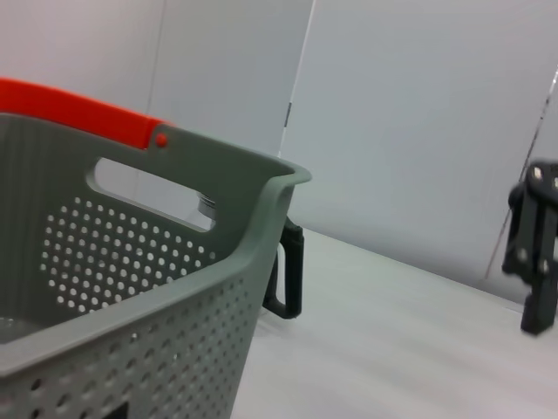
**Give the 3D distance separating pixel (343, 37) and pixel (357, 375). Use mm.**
591mm

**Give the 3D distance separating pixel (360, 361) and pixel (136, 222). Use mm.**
259mm

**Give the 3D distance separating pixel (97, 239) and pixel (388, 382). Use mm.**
284mm

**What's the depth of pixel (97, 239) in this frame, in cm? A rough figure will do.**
39cm

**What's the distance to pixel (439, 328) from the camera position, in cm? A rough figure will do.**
63cm

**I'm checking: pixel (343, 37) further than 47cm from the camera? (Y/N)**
Y

